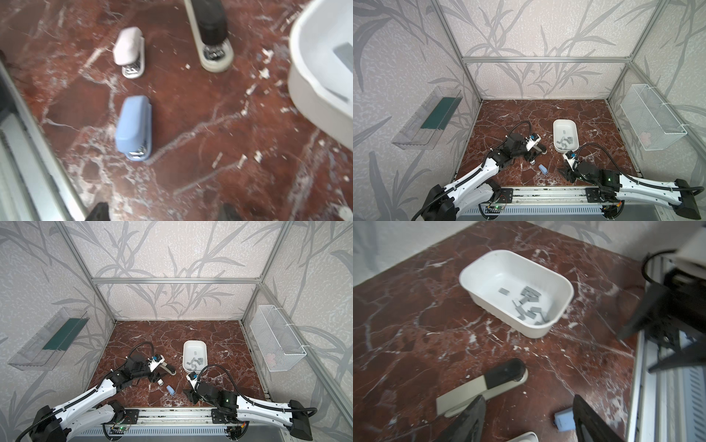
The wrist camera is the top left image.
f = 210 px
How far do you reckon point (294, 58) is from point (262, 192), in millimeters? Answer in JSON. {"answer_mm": 104}
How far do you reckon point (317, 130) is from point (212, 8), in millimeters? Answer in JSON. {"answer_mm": 138}
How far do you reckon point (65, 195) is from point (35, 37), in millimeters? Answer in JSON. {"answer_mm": 271}
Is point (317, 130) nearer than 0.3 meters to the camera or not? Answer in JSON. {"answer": true}
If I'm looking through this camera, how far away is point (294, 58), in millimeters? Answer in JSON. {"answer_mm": 153}
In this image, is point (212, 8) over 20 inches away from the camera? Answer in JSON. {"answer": false}
